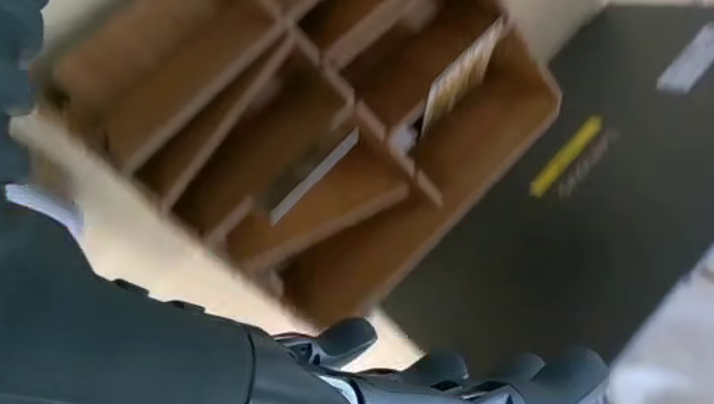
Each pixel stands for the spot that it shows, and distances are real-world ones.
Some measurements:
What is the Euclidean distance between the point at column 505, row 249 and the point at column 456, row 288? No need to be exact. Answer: 4 centimetres.
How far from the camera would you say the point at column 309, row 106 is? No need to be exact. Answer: 33 centimetres.
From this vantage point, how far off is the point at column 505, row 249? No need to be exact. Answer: 42 centimetres.
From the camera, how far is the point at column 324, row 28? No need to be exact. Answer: 32 centimetres.
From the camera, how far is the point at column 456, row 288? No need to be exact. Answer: 43 centimetres.
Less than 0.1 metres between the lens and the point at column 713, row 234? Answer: No.
